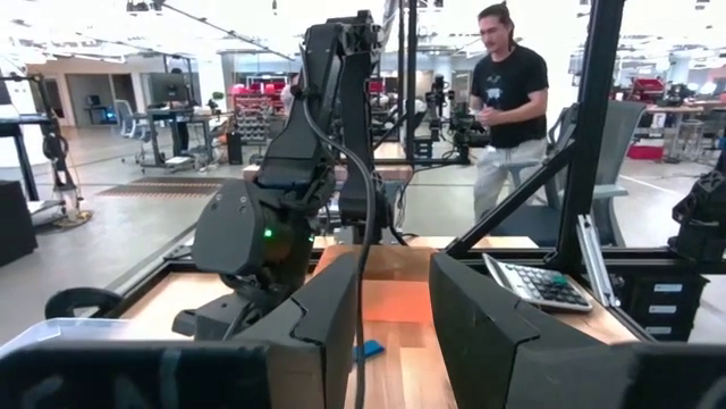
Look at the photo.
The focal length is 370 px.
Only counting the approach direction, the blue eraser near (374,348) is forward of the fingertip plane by 28.3 centimetres.
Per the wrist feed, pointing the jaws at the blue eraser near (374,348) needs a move down.
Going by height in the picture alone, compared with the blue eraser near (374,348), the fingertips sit higher.
